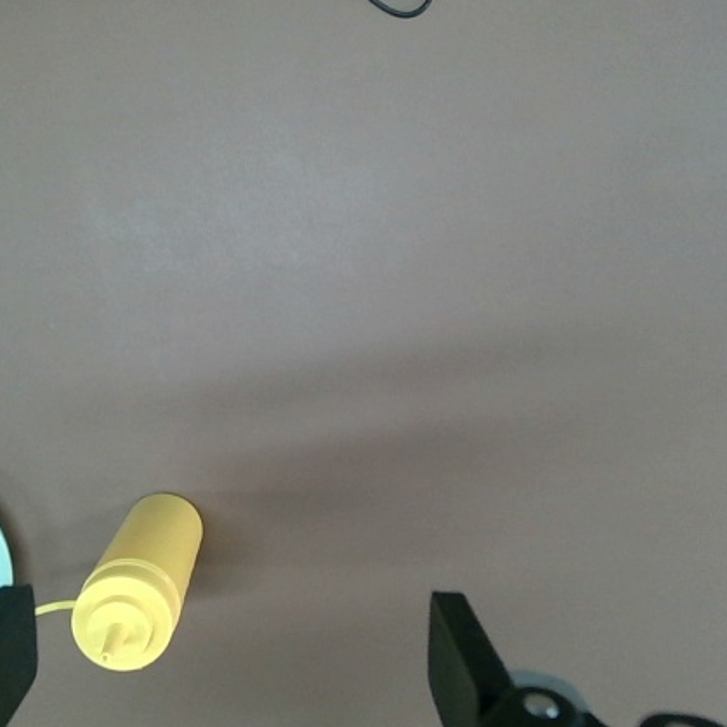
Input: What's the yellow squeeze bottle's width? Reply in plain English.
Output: roughly 5.8 cm
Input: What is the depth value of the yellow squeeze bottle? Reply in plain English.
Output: 40.5 cm.
